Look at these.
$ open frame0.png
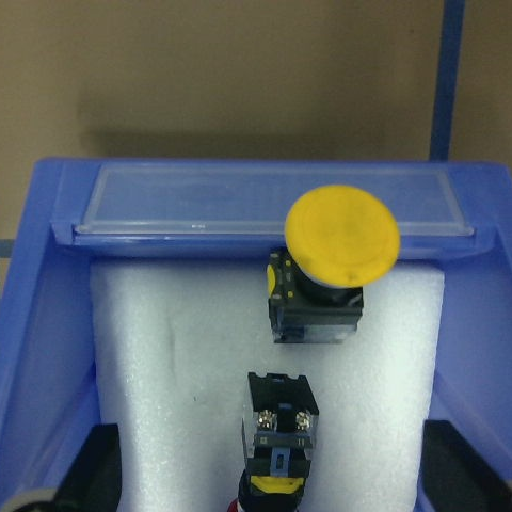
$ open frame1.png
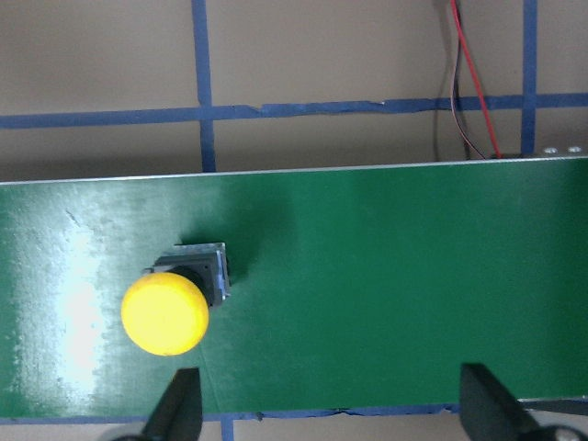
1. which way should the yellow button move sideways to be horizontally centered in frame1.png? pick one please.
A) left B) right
B)
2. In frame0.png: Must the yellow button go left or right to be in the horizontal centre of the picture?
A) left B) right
A)
